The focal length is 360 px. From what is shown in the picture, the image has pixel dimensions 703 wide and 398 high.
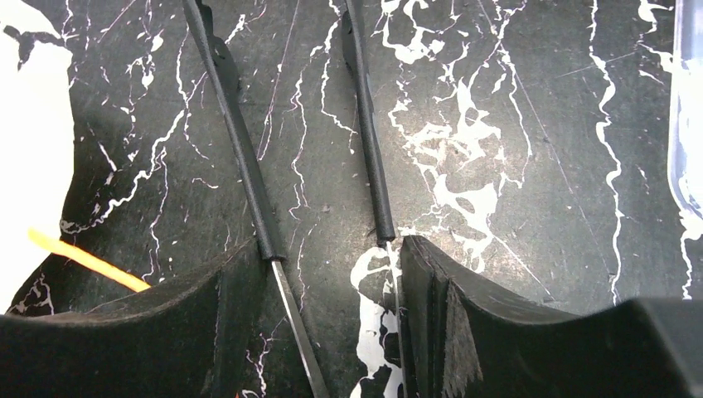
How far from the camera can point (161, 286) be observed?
9.0cm

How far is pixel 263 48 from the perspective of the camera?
0.184 metres

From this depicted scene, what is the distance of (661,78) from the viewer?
0.547ft

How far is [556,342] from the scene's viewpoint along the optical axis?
4.2 centimetres

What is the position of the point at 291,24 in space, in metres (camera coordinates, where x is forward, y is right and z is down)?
(0.186, -0.032, -0.093)

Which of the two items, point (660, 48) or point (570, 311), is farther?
point (660, 48)

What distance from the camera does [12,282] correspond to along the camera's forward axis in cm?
12.8

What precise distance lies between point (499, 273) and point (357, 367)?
7.0cm

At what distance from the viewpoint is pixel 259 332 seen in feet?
0.488

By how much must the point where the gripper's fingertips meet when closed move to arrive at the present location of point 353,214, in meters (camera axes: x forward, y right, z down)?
(0.010, 0.009, -0.012)

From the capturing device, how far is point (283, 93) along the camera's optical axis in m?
0.176

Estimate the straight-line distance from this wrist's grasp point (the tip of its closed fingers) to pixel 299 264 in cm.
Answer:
1.8

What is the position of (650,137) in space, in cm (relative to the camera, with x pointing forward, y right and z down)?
(16.0, 13.4, -2.9)

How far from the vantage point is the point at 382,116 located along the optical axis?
0.170 metres

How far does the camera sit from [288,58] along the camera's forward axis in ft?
0.594

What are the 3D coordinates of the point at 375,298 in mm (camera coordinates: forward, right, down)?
(149, 10, 40)

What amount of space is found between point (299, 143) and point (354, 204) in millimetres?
39

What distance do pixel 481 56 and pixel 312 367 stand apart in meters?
0.162

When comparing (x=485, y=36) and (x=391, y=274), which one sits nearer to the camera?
(x=391, y=274)

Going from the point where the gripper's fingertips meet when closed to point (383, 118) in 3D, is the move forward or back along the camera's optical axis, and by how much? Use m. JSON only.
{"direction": "forward", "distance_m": 0.020}

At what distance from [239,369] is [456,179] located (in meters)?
0.114

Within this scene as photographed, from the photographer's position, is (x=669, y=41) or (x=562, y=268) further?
(x=669, y=41)

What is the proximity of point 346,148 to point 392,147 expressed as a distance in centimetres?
2.1

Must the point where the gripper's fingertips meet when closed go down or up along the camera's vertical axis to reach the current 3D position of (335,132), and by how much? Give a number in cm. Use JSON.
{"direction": "up", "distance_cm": 5.0}

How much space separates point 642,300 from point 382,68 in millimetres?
162
